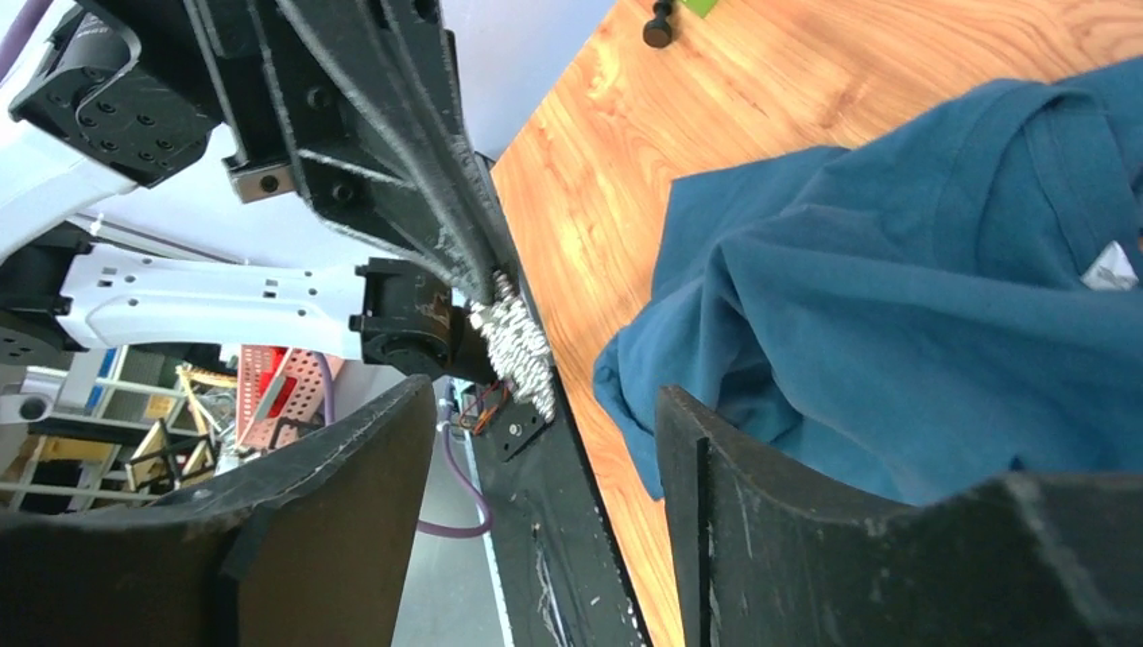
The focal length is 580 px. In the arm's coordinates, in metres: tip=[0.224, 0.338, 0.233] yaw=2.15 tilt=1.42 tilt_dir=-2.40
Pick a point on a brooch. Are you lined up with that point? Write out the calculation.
Brooch: pixel (518, 352)
Spot straight below the gripper: (872, 494)
Error right in the image ≈ -0.006 m
Error up in the image ≈ 0.012 m
Image right, in the arm's axes = (cos(yaw), sin(yaw)) = (cos(2.15), sin(2.15)) = (-0.547, 0.837)
Image up, in the arm's axes = (-sin(yaw), cos(yaw)) = (-0.837, -0.547)
Move = error right × image right + error up × image up = -0.006 × (-0.547, 0.837) + 0.012 × (-0.837, -0.547) = (-0.007, -0.012) m
Target = tip + move = (0.224, 0.338) + (-0.007, -0.012) = (0.217, 0.326) m
Length of the move = √((-0.007)² + (-0.012)²) = 0.014 m
Lined up (within 0.02 m)? 0.014 < 0.02, so yes
